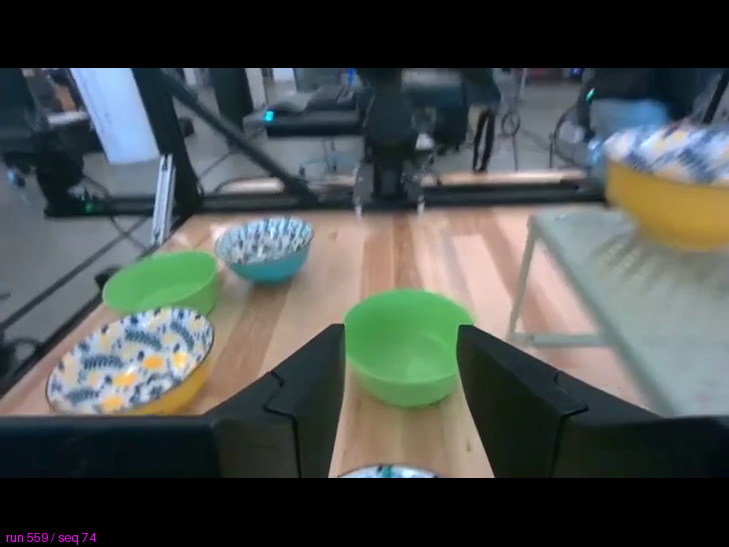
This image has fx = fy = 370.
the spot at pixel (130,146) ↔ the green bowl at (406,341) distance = 158 inches
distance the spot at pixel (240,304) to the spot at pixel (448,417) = 11 inches
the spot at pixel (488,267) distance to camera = 19 inches
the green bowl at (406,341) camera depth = 15 inches
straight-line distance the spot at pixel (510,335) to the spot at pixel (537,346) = 1 inch
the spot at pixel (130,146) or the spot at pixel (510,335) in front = The spot at pixel (510,335)
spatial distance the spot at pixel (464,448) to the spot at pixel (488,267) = 11 inches
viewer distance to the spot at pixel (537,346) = 14 inches
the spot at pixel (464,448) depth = 11 inches
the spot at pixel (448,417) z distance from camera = 12 inches
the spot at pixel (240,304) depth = 17 inches
